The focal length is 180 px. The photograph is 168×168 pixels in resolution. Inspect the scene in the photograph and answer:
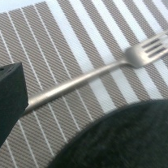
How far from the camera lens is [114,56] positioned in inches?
6.56

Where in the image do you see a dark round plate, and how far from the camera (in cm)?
(150, 150), 12.4 cm

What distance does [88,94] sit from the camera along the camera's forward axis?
15.2 cm

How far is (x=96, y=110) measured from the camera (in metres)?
0.147

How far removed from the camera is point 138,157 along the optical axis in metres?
0.122

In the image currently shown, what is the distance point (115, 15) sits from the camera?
0.601ft

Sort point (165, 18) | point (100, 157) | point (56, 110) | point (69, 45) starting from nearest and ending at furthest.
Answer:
1. point (100, 157)
2. point (56, 110)
3. point (69, 45)
4. point (165, 18)

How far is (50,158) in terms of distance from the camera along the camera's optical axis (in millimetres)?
134

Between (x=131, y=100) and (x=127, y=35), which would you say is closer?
(x=131, y=100)

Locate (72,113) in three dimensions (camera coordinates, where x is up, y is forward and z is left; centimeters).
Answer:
(-2.4, 14.6, 0.9)

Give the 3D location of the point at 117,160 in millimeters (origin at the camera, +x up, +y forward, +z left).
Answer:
(-53, 120, -23)

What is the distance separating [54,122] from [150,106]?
0.075 metres

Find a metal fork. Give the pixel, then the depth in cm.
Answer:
(105, 67), 16.2 cm

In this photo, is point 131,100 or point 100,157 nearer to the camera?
point 100,157

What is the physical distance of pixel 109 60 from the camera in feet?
0.541

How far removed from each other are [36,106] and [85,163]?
5.9 centimetres

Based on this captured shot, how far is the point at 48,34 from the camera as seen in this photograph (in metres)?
0.169

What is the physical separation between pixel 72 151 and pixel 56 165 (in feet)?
0.041

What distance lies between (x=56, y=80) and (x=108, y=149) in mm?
71
